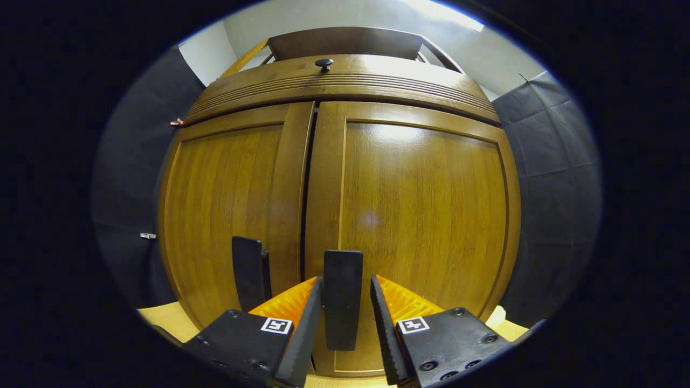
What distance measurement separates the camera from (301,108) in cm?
17.7

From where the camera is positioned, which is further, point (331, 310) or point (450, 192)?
point (450, 192)

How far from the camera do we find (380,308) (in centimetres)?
8.5

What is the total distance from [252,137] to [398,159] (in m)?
0.17

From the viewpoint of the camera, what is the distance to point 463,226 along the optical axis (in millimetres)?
152

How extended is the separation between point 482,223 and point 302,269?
0.671 feet

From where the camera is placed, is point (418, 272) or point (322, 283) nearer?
point (322, 283)

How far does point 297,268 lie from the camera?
15.4 cm

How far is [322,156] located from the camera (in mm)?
166

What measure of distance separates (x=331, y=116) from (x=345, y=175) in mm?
80

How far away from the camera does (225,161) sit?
17.0 centimetres

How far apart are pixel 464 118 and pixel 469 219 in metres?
0.15

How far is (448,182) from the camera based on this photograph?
158 millimetres

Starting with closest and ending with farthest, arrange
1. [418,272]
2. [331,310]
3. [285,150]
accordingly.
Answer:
[331,310] < [418,272] < [285,150]

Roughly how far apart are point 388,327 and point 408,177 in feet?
0.48

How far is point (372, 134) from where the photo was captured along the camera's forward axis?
16.8cm

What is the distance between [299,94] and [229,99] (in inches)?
5.11

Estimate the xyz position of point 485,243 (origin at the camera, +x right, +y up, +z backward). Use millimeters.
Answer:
(162, -59, -146)

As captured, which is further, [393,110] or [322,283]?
[393,110]

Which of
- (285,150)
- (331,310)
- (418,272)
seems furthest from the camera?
(285,150)

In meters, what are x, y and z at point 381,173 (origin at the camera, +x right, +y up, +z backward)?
(0.034, 0.027, -0.163)

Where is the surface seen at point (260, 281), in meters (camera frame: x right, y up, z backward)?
(-0.073, -0.080, -0.119)

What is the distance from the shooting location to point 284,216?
0.16 meters
